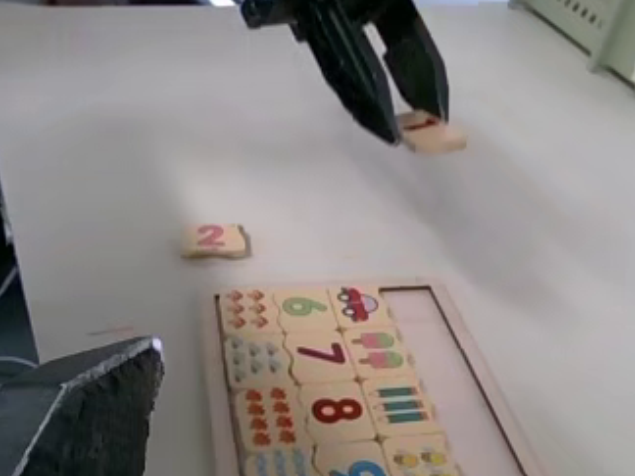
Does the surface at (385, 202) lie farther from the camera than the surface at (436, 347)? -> Yes.
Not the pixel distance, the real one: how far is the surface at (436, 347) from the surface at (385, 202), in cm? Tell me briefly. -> I'd say 13.8 centimetres.
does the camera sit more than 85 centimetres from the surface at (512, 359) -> No.
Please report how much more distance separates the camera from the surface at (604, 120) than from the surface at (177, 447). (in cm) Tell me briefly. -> Roughly 31.9 centimetres farther from the camera.
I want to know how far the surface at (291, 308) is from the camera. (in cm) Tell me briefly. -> That's 37.3 centimetres.
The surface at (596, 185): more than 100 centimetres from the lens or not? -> No.
